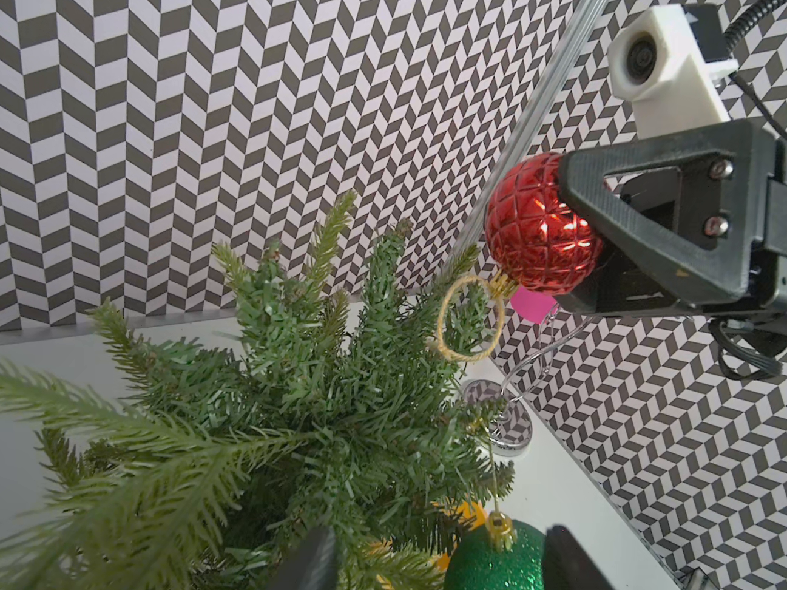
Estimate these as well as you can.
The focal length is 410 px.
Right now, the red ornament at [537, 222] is 0.110 meters from the gripper tips.
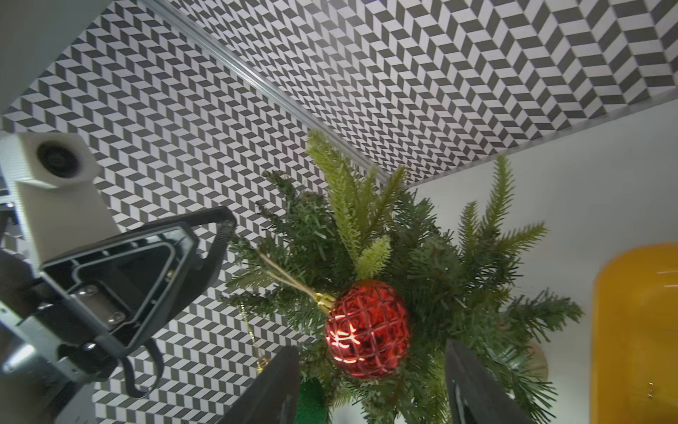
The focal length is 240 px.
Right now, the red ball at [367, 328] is 0.037 meters from the gripper tips.
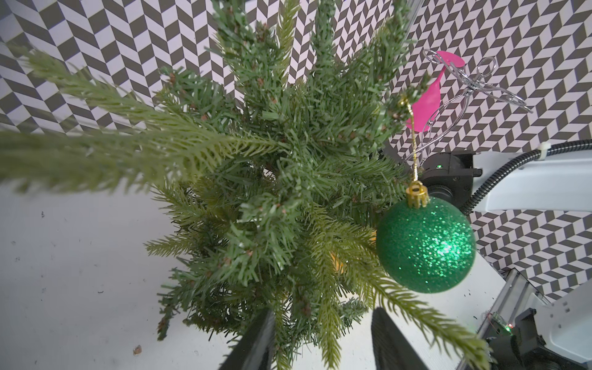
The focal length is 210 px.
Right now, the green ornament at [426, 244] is 0.078 meters from the gripper tips.
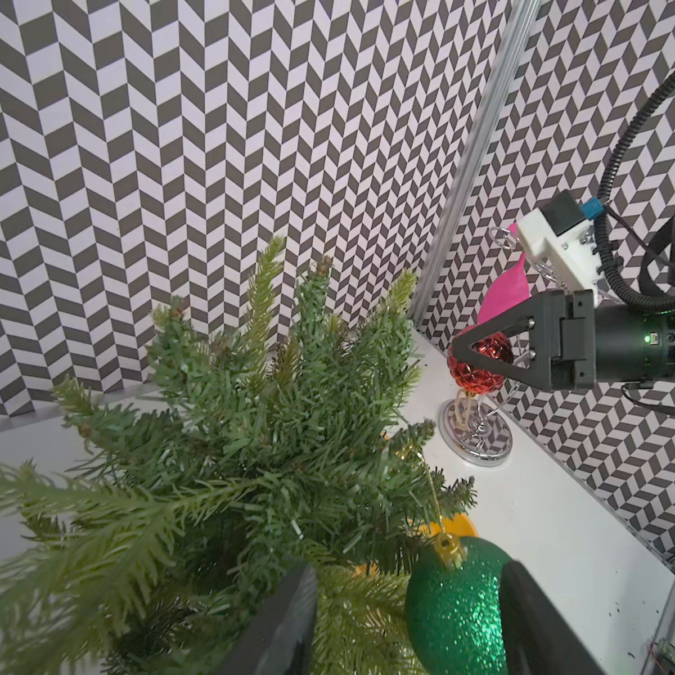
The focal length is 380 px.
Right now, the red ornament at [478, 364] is 0.203 meters from the gripper tips.
